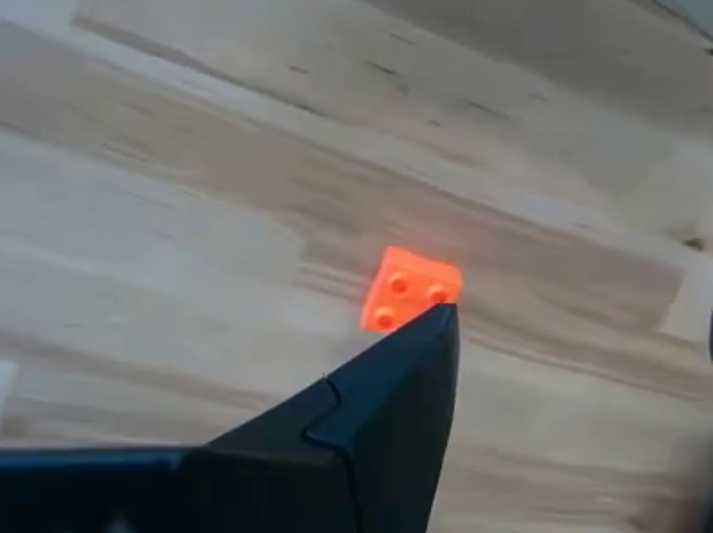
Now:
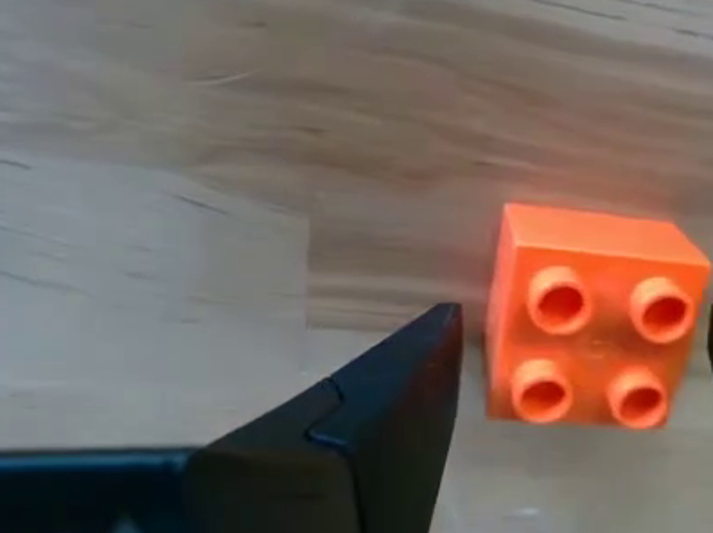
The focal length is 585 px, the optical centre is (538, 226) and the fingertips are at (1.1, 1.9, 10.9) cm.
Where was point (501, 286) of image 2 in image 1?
[379, 277]
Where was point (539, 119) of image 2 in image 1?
[410, 215]
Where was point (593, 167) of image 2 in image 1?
[427, 238]
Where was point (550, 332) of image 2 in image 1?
[393, 296]
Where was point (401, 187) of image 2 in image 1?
[349, 233]
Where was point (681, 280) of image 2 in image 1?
[447, 287]
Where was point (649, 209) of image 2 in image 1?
[447, 259]
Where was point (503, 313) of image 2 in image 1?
[377, 287]
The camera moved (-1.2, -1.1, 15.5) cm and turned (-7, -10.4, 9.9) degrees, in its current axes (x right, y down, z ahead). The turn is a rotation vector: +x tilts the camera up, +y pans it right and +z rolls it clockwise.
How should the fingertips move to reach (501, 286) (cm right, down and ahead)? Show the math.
Same point in image 1: (379, 277)
Lens distortion: small
With the camera's turn undone = (379, 277) rotated by (7, 10.4, -9.9) degrees = (494, 222)
Disparity in y = 222 - 286 = -64 px
Pixels from centre = 222 - 226 = -4 px
Depth = (focal length · move down - pixels from centre · move ahead) / disparity = (585 · (-1.1) - (-4) · 15.5) / (-64) = (-643.5 - (-62)) / (-64) = -581.5 / (-64) = 9.1 cm
Right of the camera = (x - centre x) · depth / focal length = (501 - 538) · 9.1 / 585 = -0.6 cm
Down from the camera = (y - centre y) · depth / focal length = (286 - 226) · 9.1 / 585 = 0.9 cm
Offset = (right, down, depth) - fingertips = (-0.6, 0.9, 9.1) - (1.1, 1.9, 10.9) = (-1.7, -1.0, -1.8) cm
Between the fingers? maybe
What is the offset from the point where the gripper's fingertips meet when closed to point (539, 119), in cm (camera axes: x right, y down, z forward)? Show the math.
Same point in image 1: (410, 215)
Lens distortion: small, but the point shifts too little to triangulate reliably
Estimated depth ≈ 10.2 cm
Right of the camera = (x - centre x) · depth / focal length = (539 - 538) · 10.2 / 585 = 0.0 cm
Down from the camera = (y - centre y) · depth / focal length = (119 - 226) · 10.2 / 585 = -1.9 cm
Offset = (right, down, depth) - fingertips = (0.0, -1.9, 10.2) - (1.1, 1.9, 10.9) = (-1.1, -3.8, -0.7) cm
Between the fingers? no
